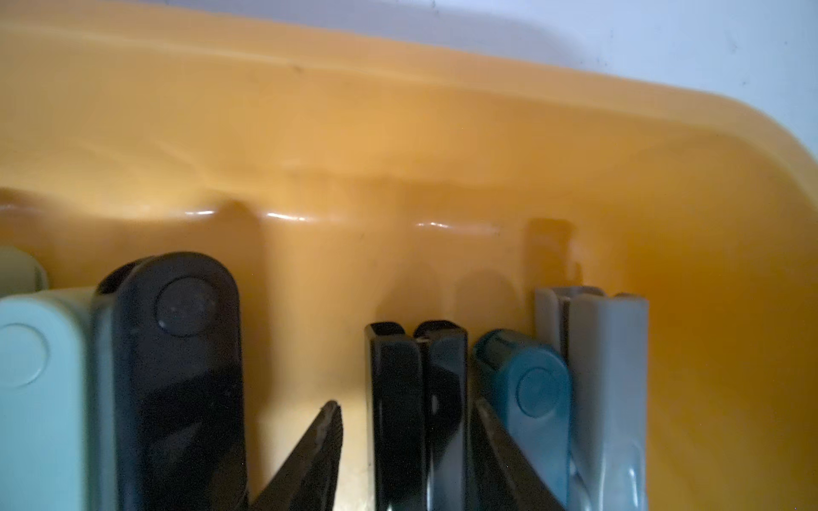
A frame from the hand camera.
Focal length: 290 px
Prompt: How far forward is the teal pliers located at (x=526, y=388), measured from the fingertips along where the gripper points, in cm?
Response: 1

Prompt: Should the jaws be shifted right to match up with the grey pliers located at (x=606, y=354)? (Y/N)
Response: Y

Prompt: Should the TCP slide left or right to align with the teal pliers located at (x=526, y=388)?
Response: right

